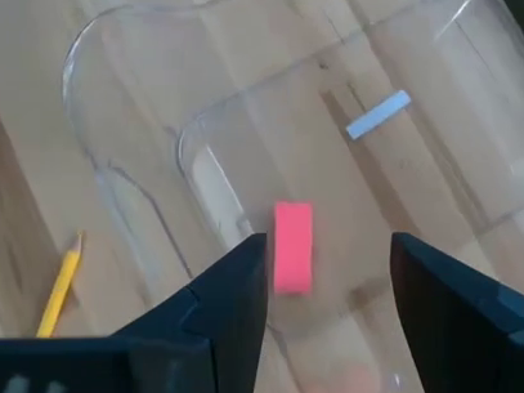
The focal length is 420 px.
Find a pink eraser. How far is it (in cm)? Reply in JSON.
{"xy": [292, 266], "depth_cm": 24.0}
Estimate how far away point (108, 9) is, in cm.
26.9
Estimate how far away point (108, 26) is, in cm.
26.7
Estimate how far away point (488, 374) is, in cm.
6.3
